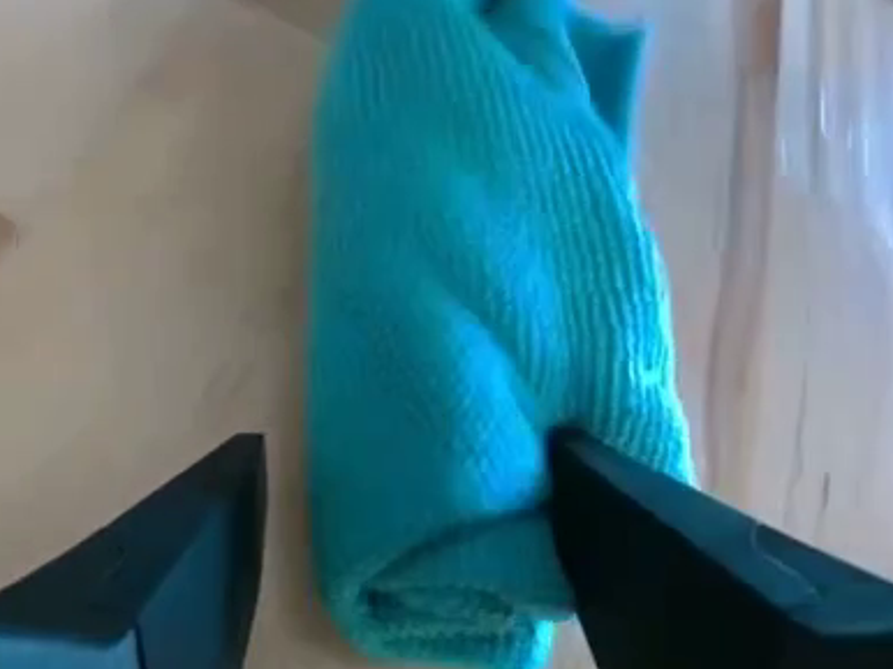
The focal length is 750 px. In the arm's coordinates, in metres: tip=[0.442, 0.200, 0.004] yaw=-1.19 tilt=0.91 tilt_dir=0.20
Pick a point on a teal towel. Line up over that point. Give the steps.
Teal towel: at (493, 299)
Spot straight below the gripper: (409, 463)
Error right in the image ≈ 0.006 m
Error up in the image ≈ 0.016 m
Image right, in the arm's axes = (cos(yaw), sin(yaw)) = (cos(-1.19), sin(-1.19)) = (0.372, -0.928)
Image up, in the arm's axes = (-sin(yaw), cos(yaw)) = (0.928, 0.372)
Move = error right * image right + error up * image up = 0.006 * (0.372, -0.928) + 0.016 * (0.928, 0.372) = (0.017, 0.000) m
Goal = tip + move = (0.442, 0.200) + (0.017, 0.000) = (0.459, 0.200) m
Length of the move = sqrt(0.017^2 + 0.000^2) = 0.017 m
Already lined up (within 0.02 m)? 0.017 < 0.02, so yes
